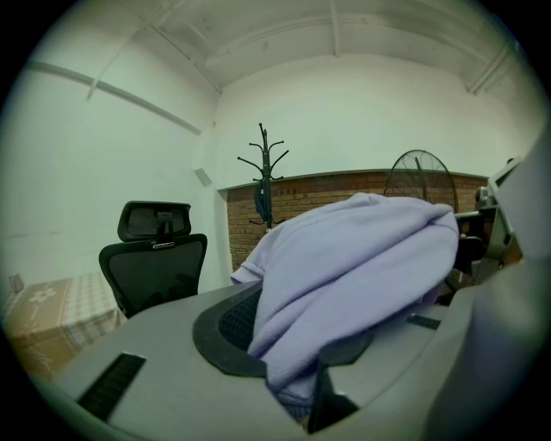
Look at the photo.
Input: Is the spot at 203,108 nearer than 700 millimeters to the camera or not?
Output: nope
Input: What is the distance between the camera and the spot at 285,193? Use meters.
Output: 1.293 meters
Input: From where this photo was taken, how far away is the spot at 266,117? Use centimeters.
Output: 117.2 centimeters
